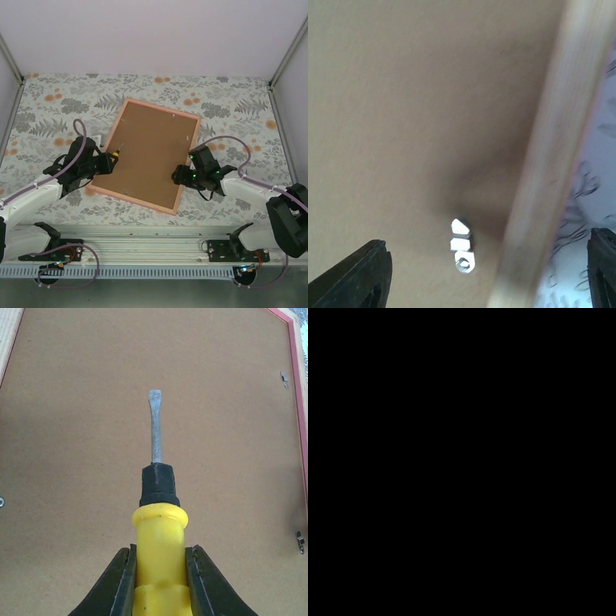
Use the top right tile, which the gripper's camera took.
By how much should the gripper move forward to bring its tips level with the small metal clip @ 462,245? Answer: Approximately 0.018 m.
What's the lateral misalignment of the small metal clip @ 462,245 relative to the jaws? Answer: 0.006 m left.
